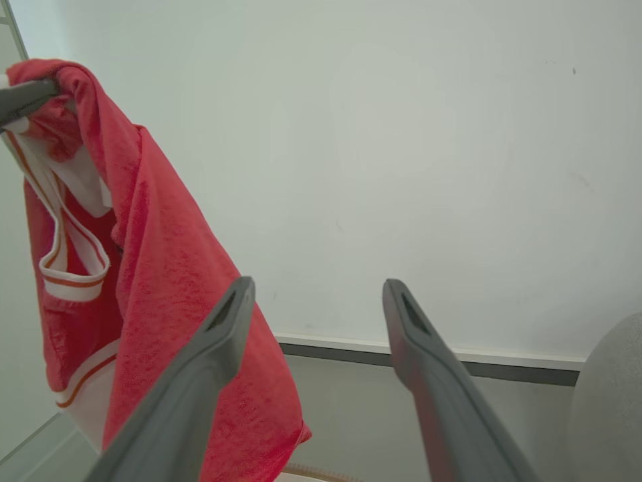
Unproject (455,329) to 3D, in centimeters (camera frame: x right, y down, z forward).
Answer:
(29.0, 19.0, 69.0)

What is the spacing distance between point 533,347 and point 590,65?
50.6 cm

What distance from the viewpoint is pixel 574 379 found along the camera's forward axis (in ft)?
2.060

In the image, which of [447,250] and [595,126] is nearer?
[595,126]

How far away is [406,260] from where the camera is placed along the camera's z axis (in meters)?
0.675

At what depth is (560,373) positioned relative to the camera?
633mm

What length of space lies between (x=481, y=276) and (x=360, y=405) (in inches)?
14.91

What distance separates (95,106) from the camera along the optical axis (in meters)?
0.169

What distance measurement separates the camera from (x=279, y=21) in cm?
60.1

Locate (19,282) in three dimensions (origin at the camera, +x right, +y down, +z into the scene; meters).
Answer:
(-0.636, 0.087, 0.665)

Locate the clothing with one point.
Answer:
[163, 268]

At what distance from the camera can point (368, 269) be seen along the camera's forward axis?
714 millimetres

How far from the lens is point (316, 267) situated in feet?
2.496

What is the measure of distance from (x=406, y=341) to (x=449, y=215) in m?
0.579

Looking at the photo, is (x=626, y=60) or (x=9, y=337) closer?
(x=626, y=60)

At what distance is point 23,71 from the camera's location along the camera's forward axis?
0.180 meters

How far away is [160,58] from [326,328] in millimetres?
711

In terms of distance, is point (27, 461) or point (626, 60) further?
point (27, 461)
